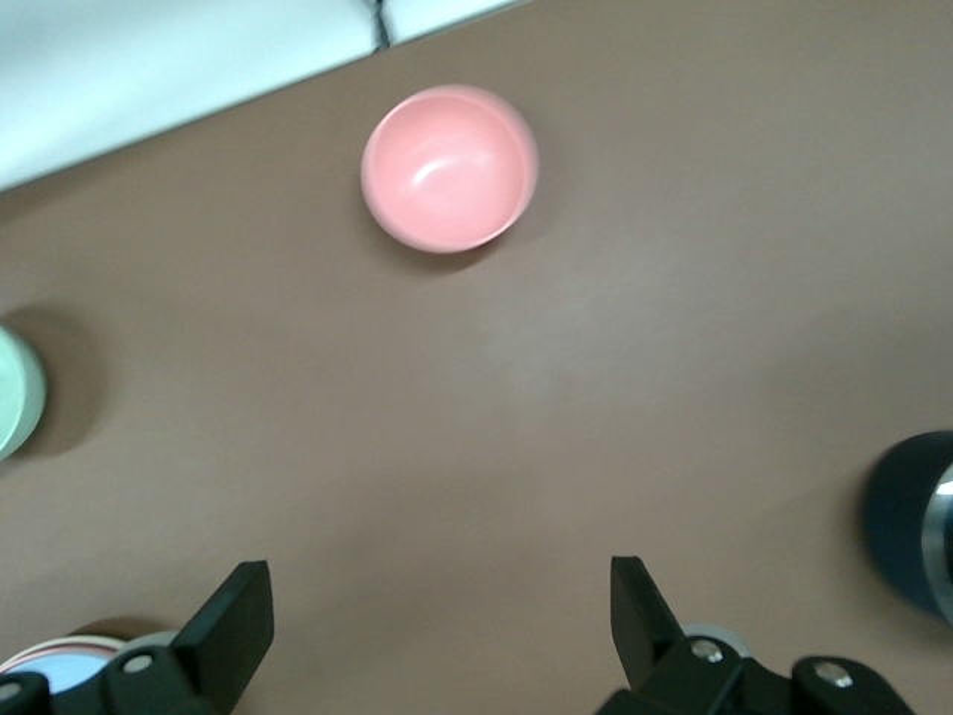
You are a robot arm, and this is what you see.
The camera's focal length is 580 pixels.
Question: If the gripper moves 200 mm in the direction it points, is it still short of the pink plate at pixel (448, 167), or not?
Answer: Yes

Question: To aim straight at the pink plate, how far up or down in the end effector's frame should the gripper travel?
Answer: Up: 188 mm

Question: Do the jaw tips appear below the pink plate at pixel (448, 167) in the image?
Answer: Yes

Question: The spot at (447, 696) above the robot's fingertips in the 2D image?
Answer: No

